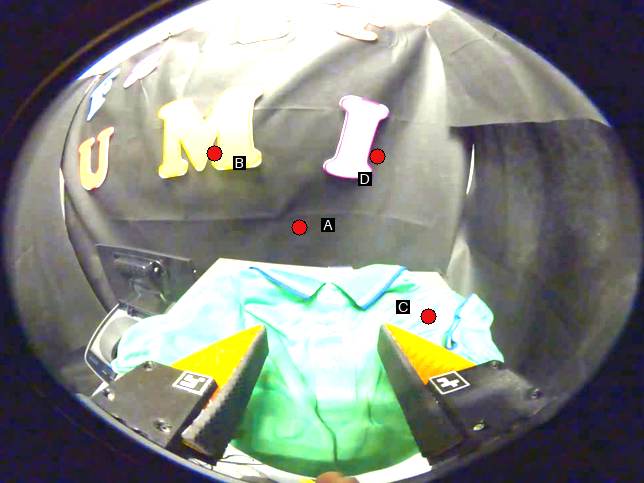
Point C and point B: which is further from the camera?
Point B is deeper.
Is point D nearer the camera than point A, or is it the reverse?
Point D is closest.
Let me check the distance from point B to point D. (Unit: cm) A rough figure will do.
About 48 cm.
